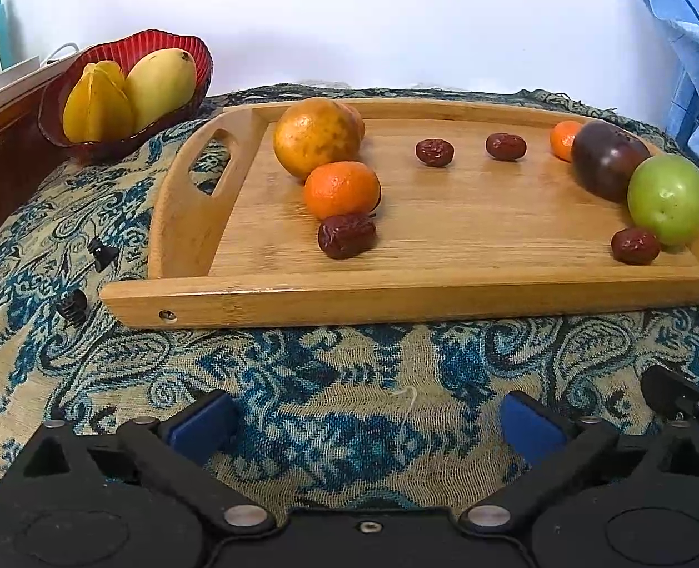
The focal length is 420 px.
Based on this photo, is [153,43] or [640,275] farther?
[153,43]

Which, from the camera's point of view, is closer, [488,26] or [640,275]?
[640,275]

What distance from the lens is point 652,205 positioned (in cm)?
19.0

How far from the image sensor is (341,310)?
169 mm

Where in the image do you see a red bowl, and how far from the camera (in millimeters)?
(117, 149), 354 millimeters

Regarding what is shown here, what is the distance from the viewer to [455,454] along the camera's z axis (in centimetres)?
13.4

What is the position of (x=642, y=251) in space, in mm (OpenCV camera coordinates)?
(159, -19, 184)

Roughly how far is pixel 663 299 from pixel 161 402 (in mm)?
246

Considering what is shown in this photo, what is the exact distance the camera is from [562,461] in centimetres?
7.1

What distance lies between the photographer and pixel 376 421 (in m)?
0.146

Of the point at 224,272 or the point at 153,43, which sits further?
the point at 153,43

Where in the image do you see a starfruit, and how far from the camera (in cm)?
(97, 103), 31.1 cm

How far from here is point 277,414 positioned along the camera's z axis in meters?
0.149

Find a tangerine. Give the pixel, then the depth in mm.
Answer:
(343, 190), 200 mm

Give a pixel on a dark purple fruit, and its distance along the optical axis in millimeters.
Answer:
[608, 159], 228 millimeters

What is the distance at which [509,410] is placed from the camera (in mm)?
125

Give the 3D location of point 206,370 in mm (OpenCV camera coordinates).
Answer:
(-59, 35, 162)

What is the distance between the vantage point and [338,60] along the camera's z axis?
0.565 m

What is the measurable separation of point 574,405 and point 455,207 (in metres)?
0.135

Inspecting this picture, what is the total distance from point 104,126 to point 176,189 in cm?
22.1

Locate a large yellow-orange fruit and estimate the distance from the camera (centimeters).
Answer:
(316,136), 22.7 centimeters

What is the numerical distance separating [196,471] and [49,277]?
228 mm

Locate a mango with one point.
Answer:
(160, 86)
